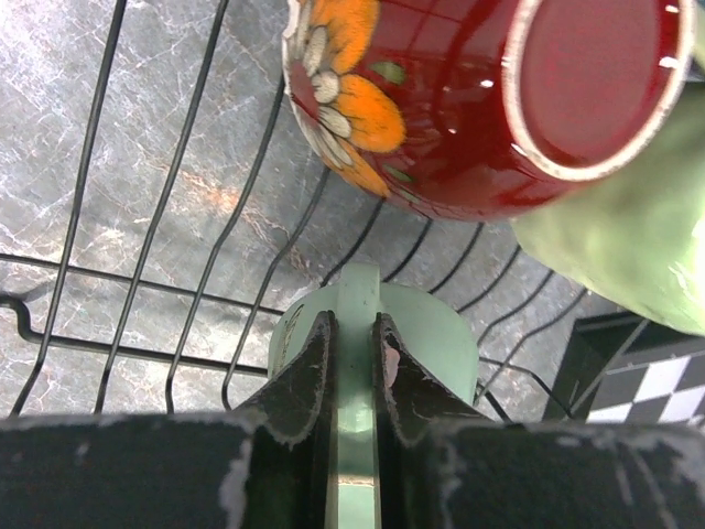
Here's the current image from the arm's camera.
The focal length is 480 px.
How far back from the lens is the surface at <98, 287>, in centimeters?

Around 21.7 cm

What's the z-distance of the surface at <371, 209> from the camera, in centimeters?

Around 23.6 cm

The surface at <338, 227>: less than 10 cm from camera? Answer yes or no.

No

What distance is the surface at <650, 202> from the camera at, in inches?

Around 5.7 in

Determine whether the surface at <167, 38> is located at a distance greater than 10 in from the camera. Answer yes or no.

No

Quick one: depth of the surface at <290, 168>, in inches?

Around 8.4 in

